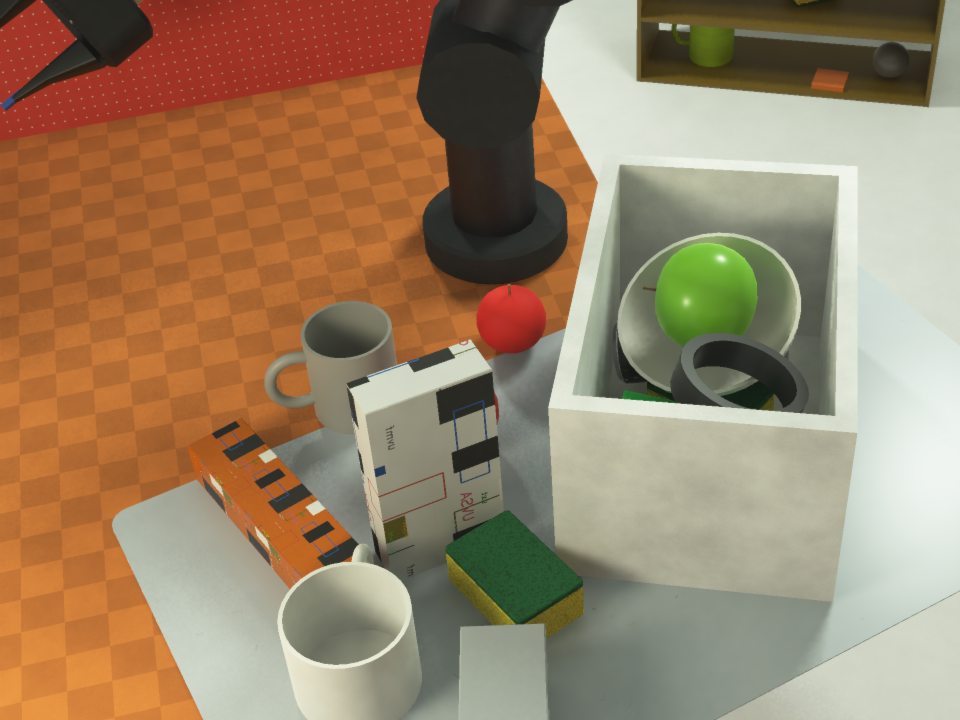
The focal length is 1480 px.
**Question:** Find the distance between the box at (x=427, y=454) and the camera. (in m)
**Answer:** 1.029

**Question:** Checking: how far is the sponge at (x=514, y=576) from my camera right now (m)?
**Answer:** 1.047

**Question:** depth from camera for pixel (x=437, y=214)
(in m)
**Answer:** 1.384

**Question:** From where this photo was taken, how far away is pixel (x=753, y=515) (m)?
**Answer:** 1.014

**Question:** What depth would a depth sensor at the camera report for pixel (x=172, y=495) (m)?
**Answer:** 1.181

**Question:** Let me know the depth of pixel (x=470, y=704). (in m)
**Answer:** 0.938

**Question:** What is the distance between the camera and pixel (x=507, y=216) (m)?
**Answer:** 1.338

**Question:** what depth is pixel (x=468, y=506) at
(in m)
**Answer:** 1.081

